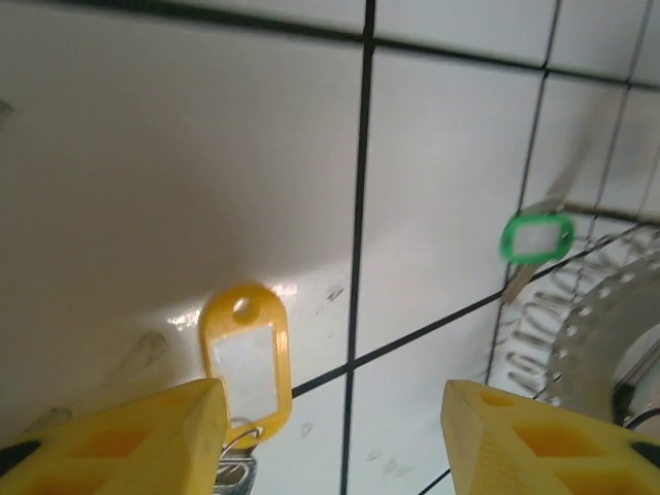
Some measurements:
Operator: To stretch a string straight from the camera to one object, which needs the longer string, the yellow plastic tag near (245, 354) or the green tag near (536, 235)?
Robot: The green tag
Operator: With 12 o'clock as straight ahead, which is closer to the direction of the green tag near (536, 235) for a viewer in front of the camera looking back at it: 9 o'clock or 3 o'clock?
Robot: 9 o'clock
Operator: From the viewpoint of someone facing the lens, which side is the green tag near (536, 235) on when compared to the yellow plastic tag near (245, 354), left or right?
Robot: Left
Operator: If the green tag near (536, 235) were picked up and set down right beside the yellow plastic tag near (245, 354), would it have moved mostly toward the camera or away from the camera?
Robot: Toward the camera
